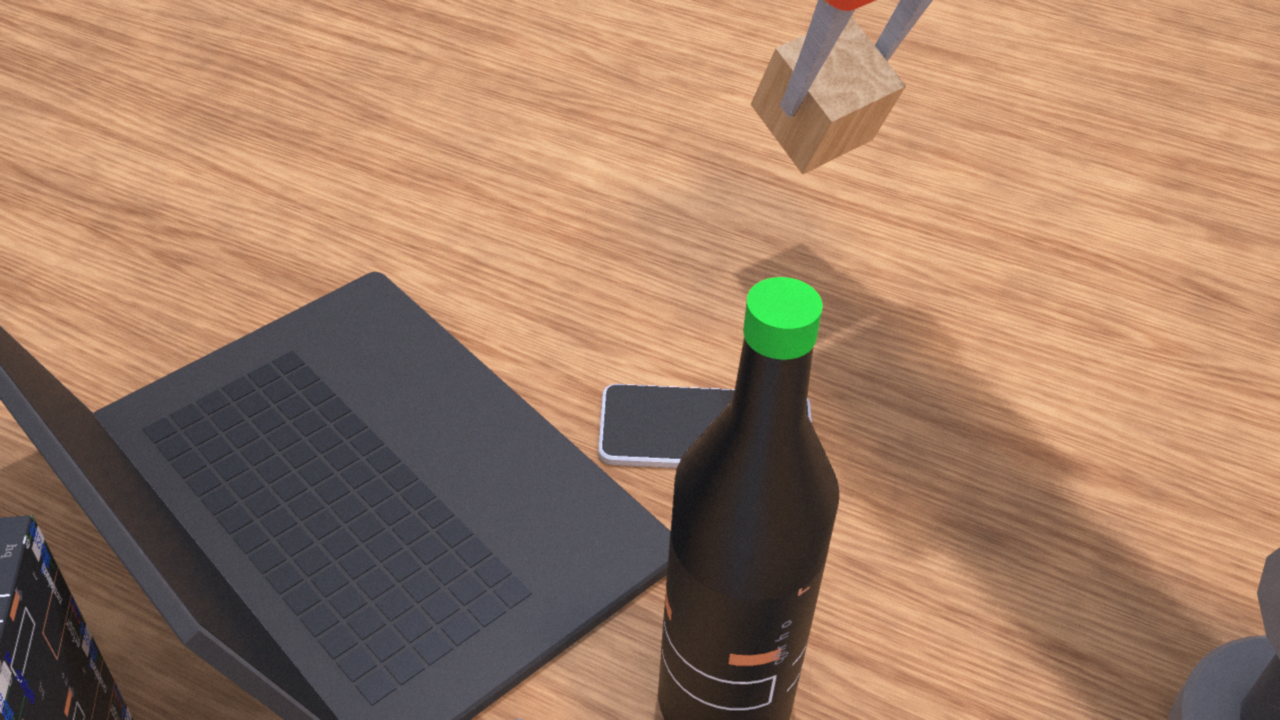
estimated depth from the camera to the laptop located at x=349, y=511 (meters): 0.791
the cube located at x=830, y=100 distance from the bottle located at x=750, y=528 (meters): 0.359
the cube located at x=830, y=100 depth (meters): 0.820
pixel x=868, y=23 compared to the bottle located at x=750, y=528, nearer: bottle located at x=750, y=528
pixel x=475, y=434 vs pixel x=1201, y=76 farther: pixel x=1201, y=76
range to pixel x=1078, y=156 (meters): 1.096
